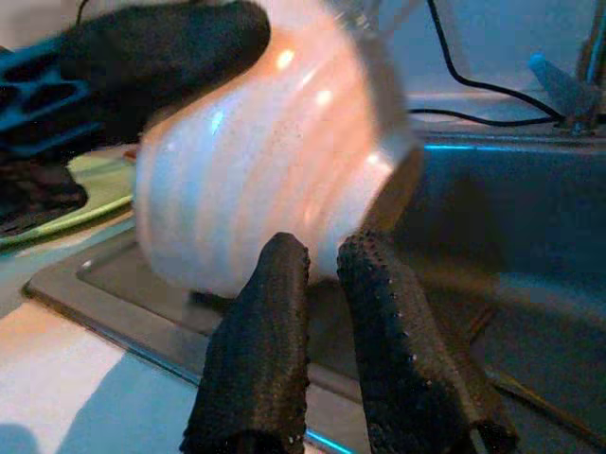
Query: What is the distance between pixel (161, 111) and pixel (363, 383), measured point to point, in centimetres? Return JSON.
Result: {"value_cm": 10.2}
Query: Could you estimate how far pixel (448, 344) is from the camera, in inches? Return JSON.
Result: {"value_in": 2.4}
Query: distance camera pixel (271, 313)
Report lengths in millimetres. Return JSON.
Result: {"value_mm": 69}
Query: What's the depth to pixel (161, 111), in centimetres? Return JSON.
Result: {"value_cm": 12.4}
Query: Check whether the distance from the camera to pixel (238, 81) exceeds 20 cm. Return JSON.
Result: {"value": false}
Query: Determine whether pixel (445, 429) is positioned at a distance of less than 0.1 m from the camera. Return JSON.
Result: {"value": true}
